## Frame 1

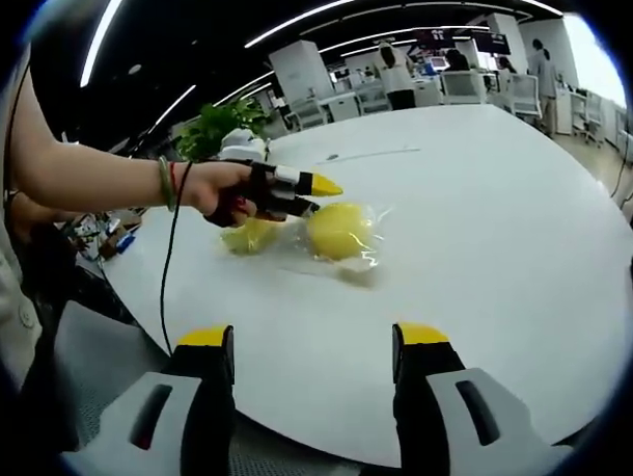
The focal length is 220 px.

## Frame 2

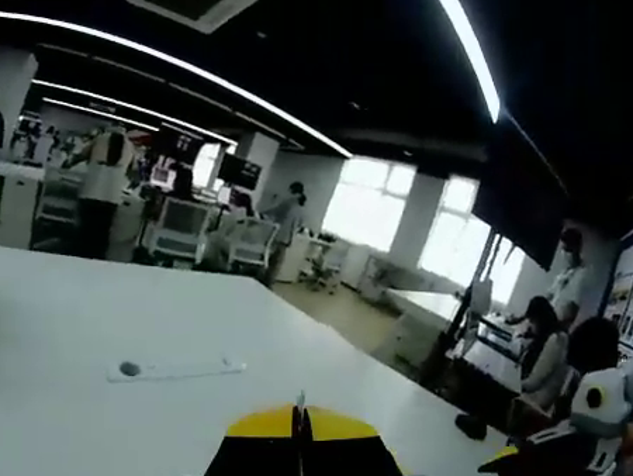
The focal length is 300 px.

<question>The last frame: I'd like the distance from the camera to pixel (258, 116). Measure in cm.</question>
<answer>565.1 centimeters.</answer>
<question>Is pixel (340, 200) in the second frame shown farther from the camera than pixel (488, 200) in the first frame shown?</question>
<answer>Yes.</answer>
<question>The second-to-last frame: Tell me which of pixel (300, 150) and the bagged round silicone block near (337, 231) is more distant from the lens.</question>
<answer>Pixel (300, 150).</answer>
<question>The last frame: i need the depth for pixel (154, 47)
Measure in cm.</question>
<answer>281.7 centimeters.</answer>
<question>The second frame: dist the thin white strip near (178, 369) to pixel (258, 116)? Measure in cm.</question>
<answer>592.4 centimeters.</answer>
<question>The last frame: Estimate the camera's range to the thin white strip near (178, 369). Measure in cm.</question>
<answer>47.9 centimeters.</answer>
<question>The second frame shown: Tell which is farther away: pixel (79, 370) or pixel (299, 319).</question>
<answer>Pixel (299, 319).</answer>
